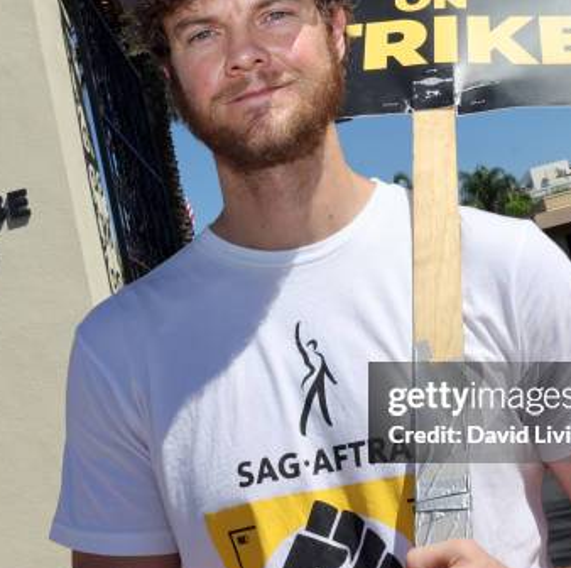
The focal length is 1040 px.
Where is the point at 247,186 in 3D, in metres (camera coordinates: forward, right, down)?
(1.69, -0.06, -0.16)

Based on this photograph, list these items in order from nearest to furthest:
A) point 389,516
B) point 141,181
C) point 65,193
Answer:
point 389,516 < point 65,193 < point 141,181

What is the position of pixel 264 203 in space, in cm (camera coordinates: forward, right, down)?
(169, -3, -13)

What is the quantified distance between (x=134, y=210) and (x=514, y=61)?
19.4 ft

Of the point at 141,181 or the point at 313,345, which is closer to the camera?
the point at 313,345

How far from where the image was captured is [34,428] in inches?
238

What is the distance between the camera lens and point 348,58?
183 cm

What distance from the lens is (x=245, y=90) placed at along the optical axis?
163 cm

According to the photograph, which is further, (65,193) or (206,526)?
(65,193)

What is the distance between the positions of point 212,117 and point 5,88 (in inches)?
195

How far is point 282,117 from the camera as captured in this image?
5.34 ft

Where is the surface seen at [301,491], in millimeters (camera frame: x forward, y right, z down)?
(1504, 23, 295)

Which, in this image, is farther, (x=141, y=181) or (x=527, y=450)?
(x=141, y=181)

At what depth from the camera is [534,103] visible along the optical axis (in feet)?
5.66

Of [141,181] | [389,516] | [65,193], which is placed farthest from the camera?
[141,181]

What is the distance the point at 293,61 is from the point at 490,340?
536 millimetres

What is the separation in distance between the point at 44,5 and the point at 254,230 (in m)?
5.30

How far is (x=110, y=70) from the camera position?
774 cm

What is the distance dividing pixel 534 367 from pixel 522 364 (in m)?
0.02

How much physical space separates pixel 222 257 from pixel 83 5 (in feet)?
19.7

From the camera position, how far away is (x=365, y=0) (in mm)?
1879

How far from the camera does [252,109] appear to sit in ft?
5.36

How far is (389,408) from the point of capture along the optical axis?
1.50 m
